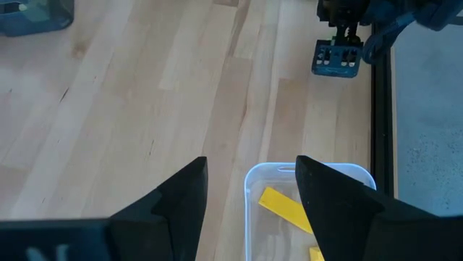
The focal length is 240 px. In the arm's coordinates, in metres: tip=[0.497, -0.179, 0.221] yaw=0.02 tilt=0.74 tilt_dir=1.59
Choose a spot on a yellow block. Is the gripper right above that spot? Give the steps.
Yellow block: at (273, 200)
Spot straight below the gripper: (237, 207)
Offset right in the picture ≈ 0.046 m
Offset up in the picture ≈ 0.008 m
Picture right, in the arm's axes = (cos(yaw), sin(yaw)) = (cos(0.02), sin(0.02)) = (1.000, 0.020)
Picture up, in the arm's axes = (-sin(yaw), cos(yaw)) = (-0.020, 1.000)
Move = offset right · picture right + offset up · picture up = 0.046 · (1.000, 0.020) + 0.008 · (-0.020, 1.000) = (0.046, 0.009) m
New position = tip + move = (0.497, -0.179) + (0.046, 0.009) = (0.543, -0.170) m
Distance to move = √(0.046² + 0.009²) = 0.047 m
Lined up (within 0.02 m)? 0.047 ≥ 0.02, so no
